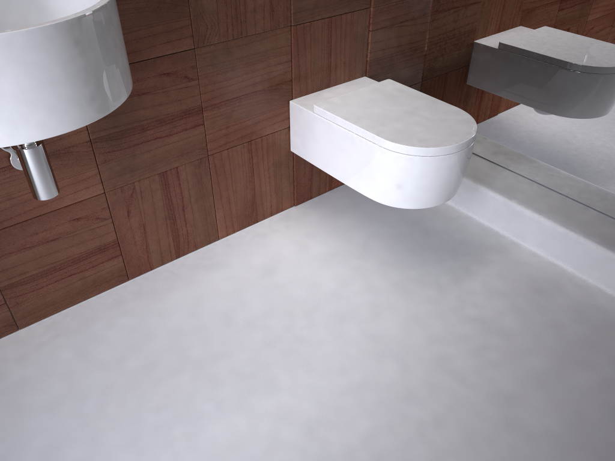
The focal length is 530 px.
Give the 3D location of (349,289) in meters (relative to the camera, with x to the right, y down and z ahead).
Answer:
(0.13, 0.18, 1.58)

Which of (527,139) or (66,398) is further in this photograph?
(527,139)

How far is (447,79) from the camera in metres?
1.94

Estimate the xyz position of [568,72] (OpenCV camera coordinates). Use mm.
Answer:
(775, -468, 1582)

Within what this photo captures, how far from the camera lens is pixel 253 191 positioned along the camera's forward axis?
69.4 inches

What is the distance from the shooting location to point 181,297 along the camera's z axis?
5.10ft

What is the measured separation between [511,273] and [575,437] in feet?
1.81

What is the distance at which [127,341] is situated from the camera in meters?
1.42

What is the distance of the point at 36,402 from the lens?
127 centimetres

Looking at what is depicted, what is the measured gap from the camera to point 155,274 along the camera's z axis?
1.64 m

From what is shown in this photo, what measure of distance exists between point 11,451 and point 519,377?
1.20 meters

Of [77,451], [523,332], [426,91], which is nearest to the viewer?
[77,451]

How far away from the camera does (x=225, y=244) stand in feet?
5.75

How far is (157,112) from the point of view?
1.40 m

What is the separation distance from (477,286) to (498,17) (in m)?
0.85

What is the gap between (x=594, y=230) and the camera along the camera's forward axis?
5.27 feet

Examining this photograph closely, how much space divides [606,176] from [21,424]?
1720mm

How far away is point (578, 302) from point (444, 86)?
90 cm

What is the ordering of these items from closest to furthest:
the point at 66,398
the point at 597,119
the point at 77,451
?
the point at 77,451 < the point at 66,398 < the point at 597,119

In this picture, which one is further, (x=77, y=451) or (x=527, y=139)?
(x=527, y=139)

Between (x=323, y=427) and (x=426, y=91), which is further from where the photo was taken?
(x=426, y=91)

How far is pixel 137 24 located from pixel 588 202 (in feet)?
4.66

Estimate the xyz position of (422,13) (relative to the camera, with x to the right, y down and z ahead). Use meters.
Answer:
(0.40, -0.76, 1.86)
